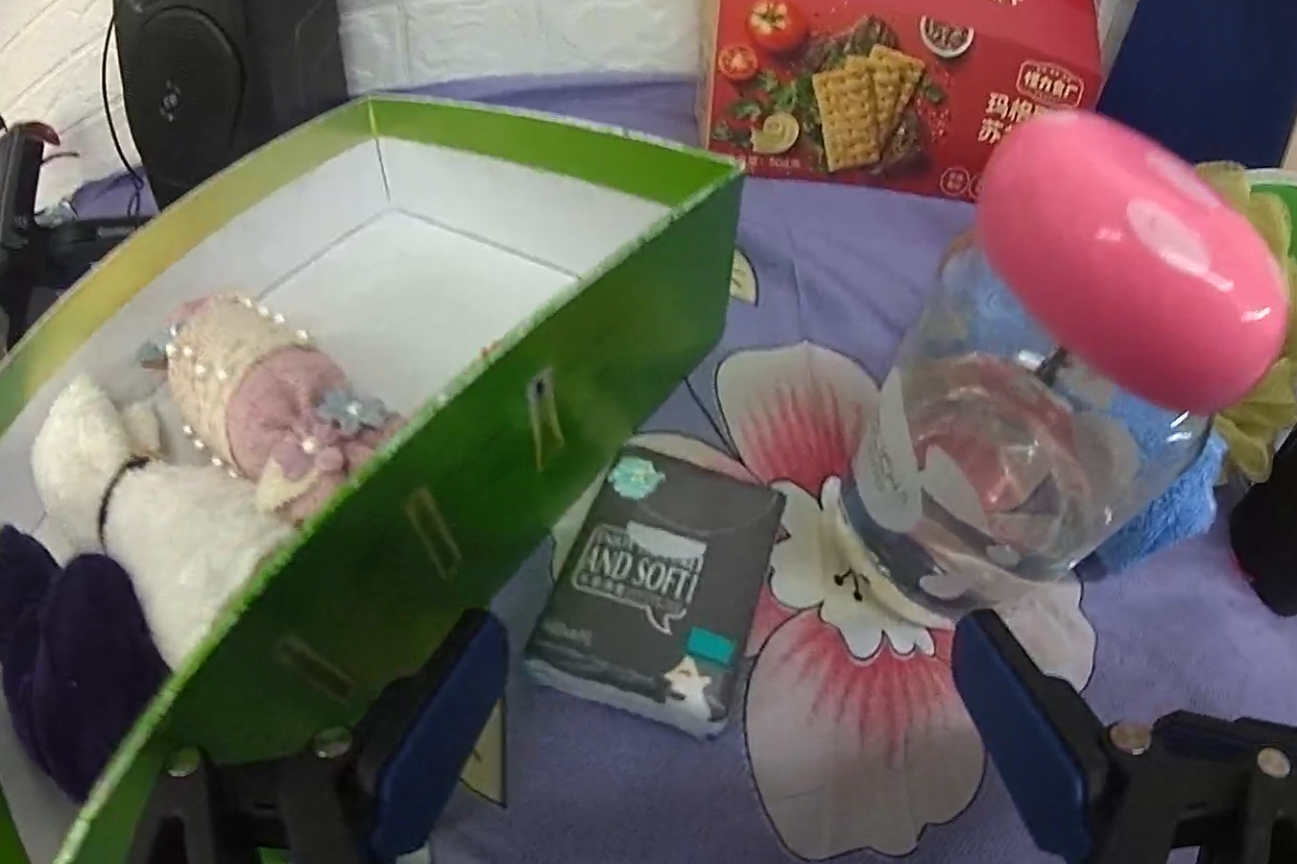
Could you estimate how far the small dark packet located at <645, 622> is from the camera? The estimated depth of the small dark packet located at <645, 622> from the camera is 12.8cm.
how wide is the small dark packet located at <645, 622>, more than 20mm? Yep.
